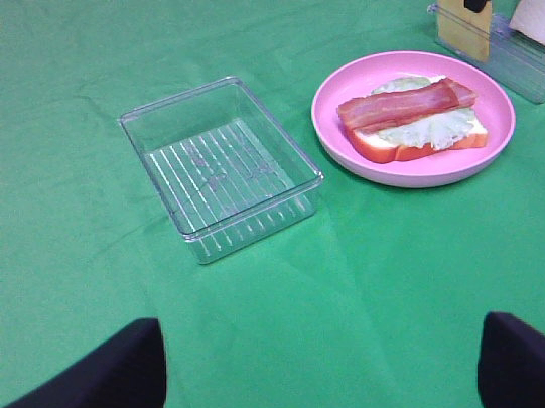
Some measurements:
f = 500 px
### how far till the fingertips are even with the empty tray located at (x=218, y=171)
40 centimeters

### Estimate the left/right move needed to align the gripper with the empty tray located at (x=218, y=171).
left 10 centimeters

